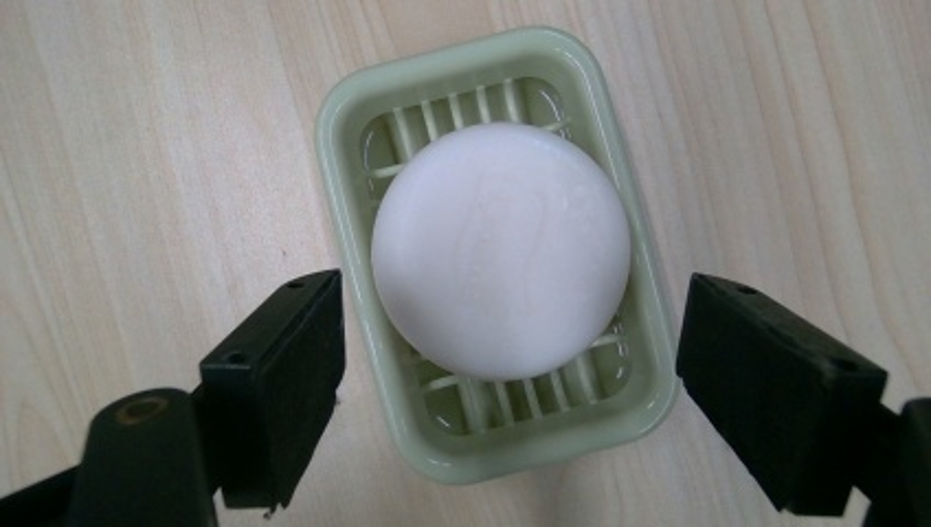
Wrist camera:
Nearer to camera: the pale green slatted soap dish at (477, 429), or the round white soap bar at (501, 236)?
The round white soap bar
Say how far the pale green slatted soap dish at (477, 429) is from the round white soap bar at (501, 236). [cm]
7.0 cm
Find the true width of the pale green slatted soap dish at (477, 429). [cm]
8.3 cm
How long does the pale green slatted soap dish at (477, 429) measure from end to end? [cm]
12.0 cm
